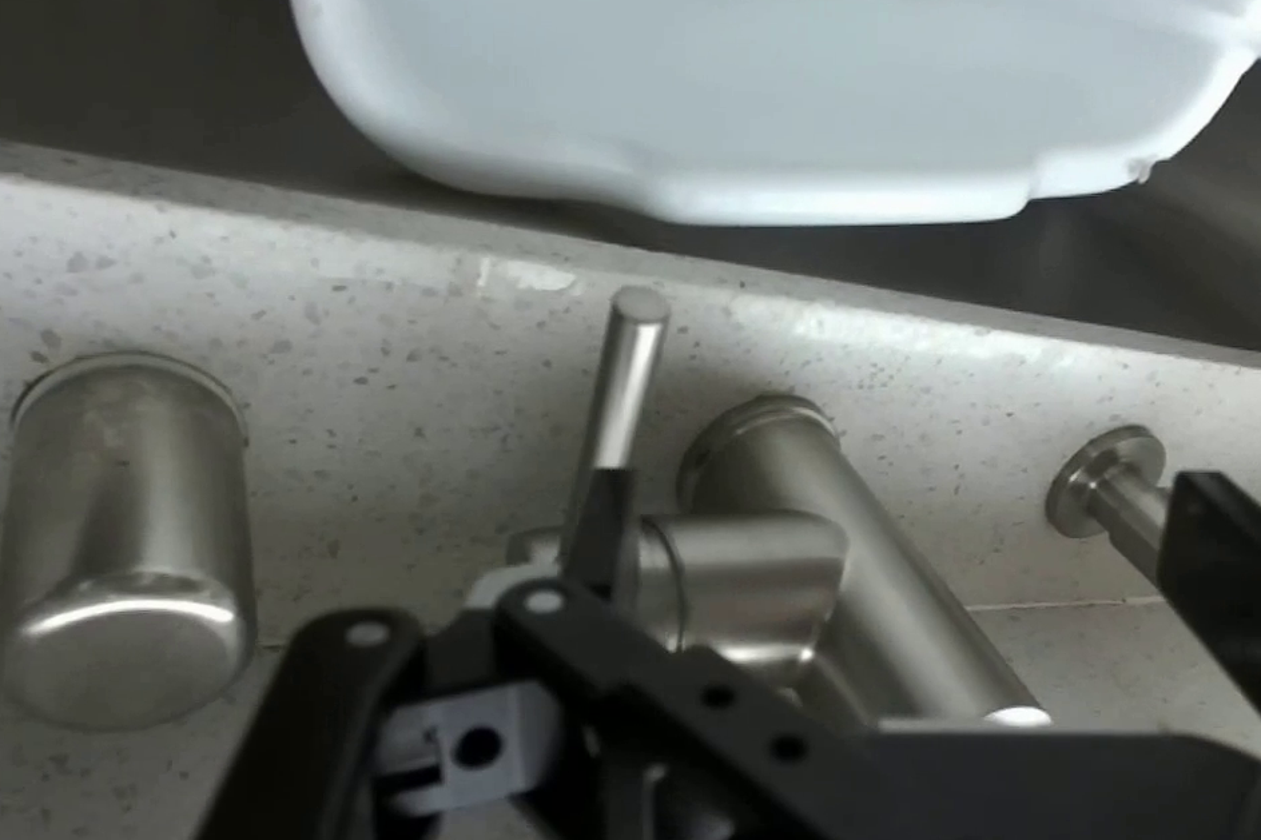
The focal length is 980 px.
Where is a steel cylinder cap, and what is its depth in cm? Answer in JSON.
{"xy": [126, 545], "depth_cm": 17.6}
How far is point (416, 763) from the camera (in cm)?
11.1
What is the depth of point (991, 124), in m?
0.332
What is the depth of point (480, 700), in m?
0.112
